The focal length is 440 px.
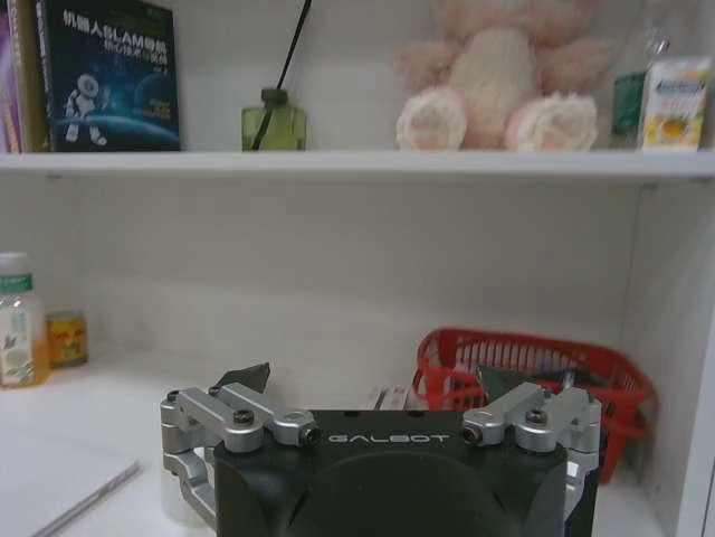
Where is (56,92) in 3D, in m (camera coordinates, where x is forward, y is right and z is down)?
(0.605, -0.414, -0.251)

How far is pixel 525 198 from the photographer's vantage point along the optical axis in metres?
0.606

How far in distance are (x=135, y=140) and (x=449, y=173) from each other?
1.718 feet

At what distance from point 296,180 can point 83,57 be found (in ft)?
1.162

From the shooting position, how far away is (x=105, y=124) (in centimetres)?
65.6

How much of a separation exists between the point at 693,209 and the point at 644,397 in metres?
0.192

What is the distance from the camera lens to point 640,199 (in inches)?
21.95

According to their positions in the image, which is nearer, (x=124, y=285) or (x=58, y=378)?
(x=58, y=378)

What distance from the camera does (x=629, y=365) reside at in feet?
1.721

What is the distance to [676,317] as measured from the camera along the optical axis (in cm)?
42.3

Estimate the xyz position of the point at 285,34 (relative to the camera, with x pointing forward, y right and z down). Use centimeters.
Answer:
(67.8, -10.5, -37.1)

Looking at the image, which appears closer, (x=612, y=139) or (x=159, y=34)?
(x=612, y=139)

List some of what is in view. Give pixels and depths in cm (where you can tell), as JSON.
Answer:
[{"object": "red mesh basket", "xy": [514, 348]}, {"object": "laptop", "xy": [56, 489], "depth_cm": 42.4}]

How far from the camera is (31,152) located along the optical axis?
0.614m

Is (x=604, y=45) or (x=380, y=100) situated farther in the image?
(x=380, y=100)

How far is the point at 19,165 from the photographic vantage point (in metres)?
0.571

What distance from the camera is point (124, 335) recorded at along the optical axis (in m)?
0.873

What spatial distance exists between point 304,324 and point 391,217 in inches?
9.23
